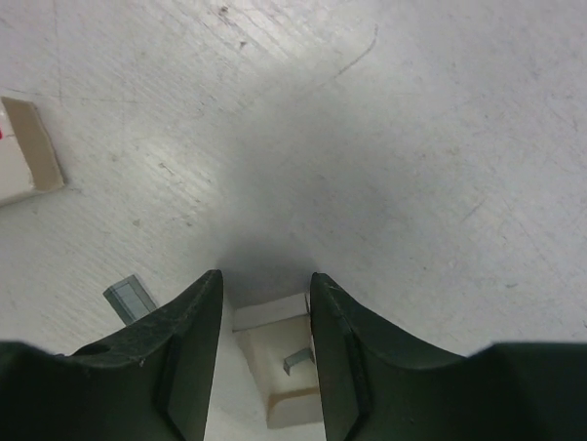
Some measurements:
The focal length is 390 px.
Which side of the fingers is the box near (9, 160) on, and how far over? Roughly 3.2 inches left.
